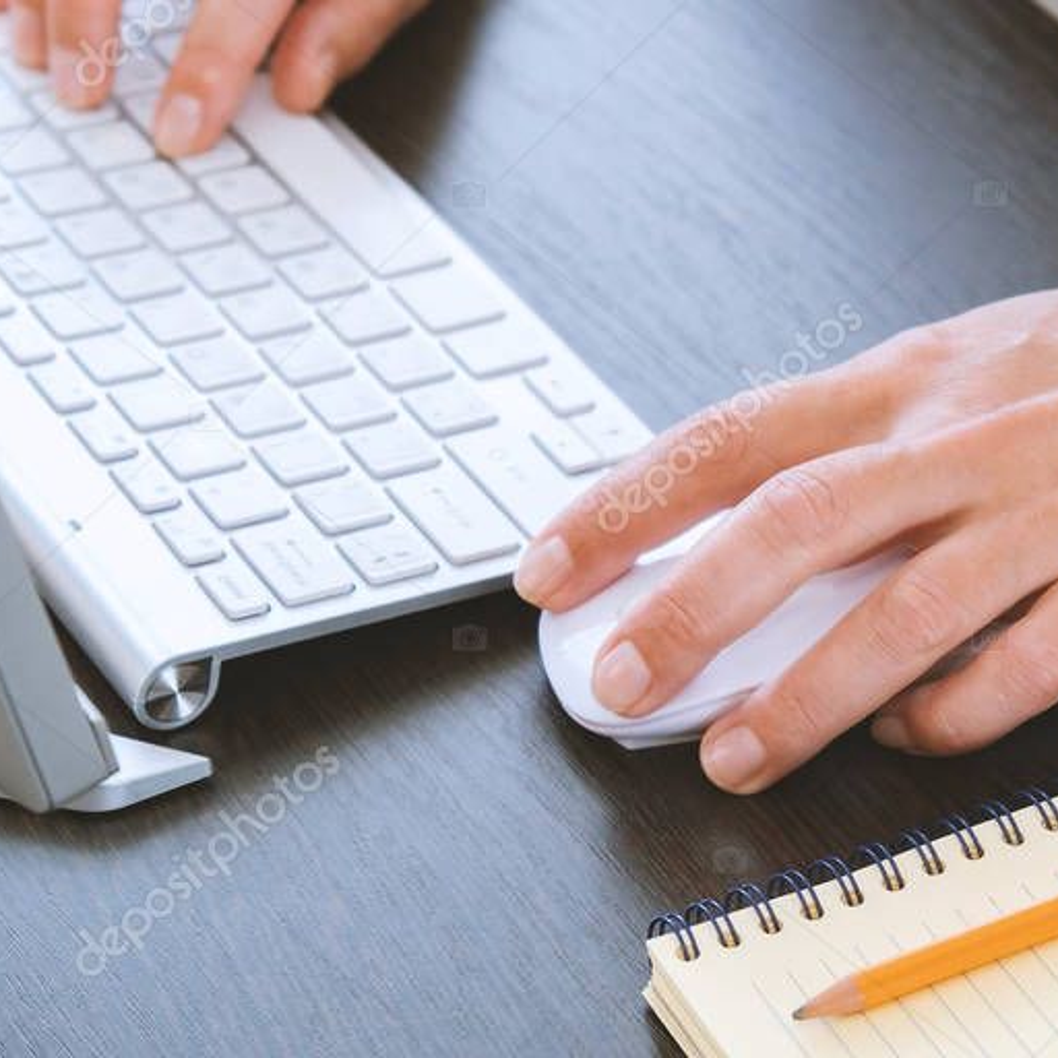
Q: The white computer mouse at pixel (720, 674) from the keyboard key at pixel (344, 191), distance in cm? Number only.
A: 20.1
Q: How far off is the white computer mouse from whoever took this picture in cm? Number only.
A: 67.5
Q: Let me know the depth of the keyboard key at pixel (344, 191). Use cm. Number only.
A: 80.8
